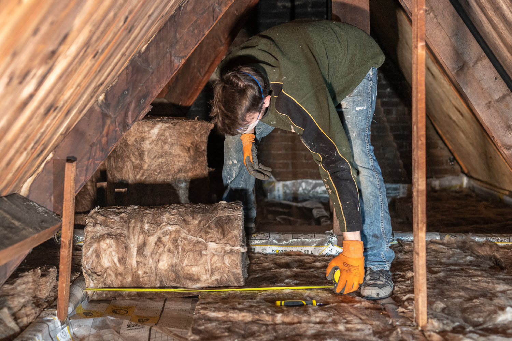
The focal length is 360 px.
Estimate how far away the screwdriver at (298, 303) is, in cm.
142.5
